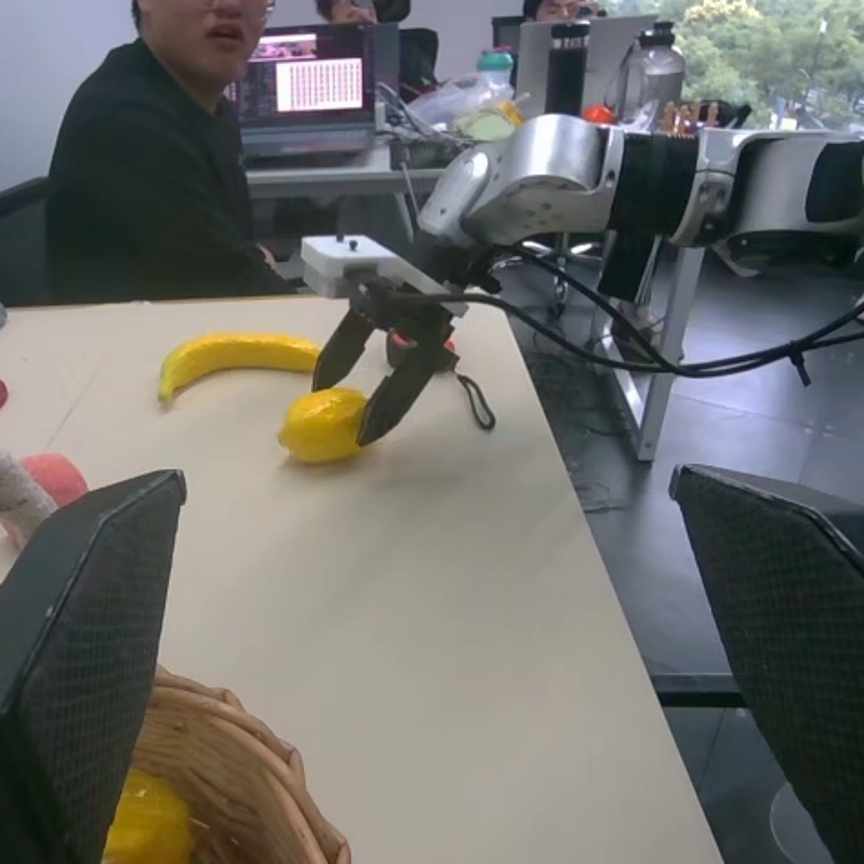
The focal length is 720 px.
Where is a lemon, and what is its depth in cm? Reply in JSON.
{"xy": [321, 426], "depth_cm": 48.1}
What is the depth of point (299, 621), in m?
0.39
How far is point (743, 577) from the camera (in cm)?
8.5
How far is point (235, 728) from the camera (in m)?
0.23
